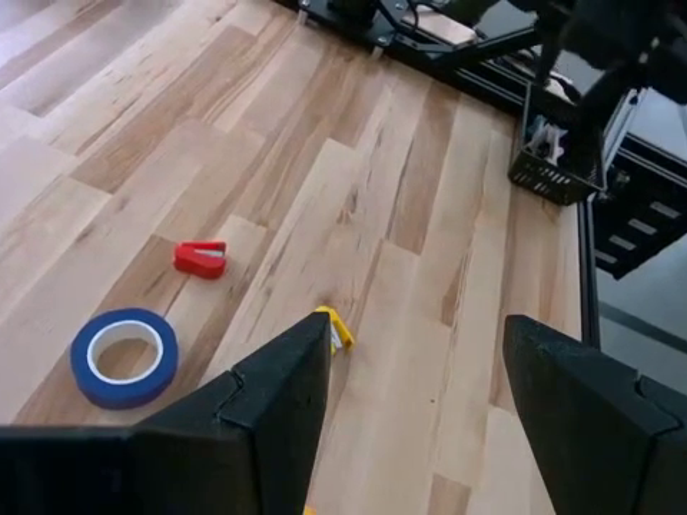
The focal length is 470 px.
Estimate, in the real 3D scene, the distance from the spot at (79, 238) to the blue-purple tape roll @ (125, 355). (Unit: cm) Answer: It comes to 10.5 cm.
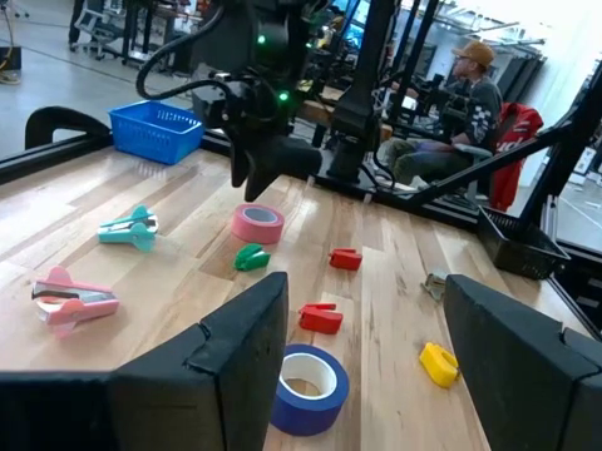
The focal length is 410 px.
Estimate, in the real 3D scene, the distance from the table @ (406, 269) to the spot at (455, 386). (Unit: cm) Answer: It comes to 21.9 cm.
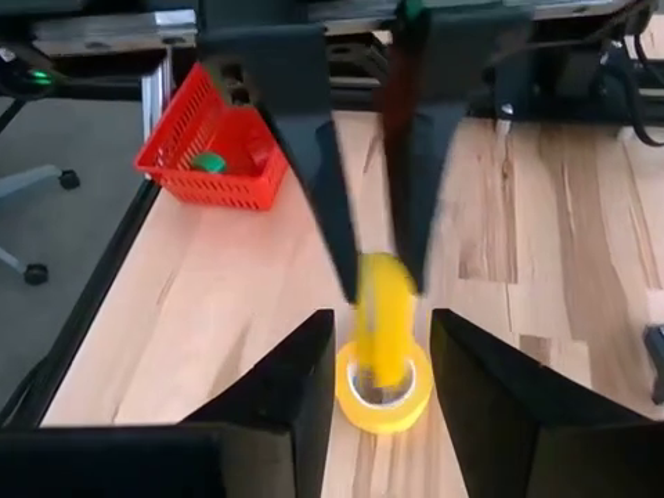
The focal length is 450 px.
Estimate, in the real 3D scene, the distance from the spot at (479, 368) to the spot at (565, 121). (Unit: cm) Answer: It comes to 40.1 cm.
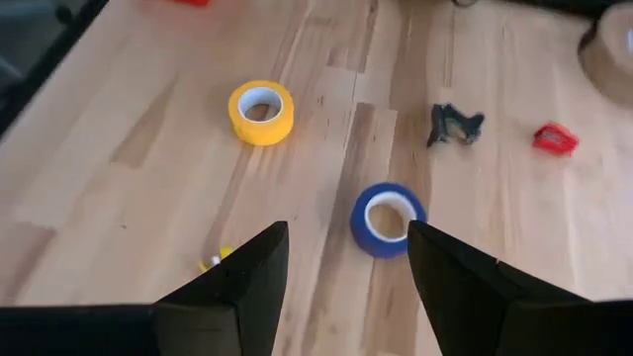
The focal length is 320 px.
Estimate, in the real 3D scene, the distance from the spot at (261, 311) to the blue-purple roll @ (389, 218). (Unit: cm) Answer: It comes to 23.2 cm.
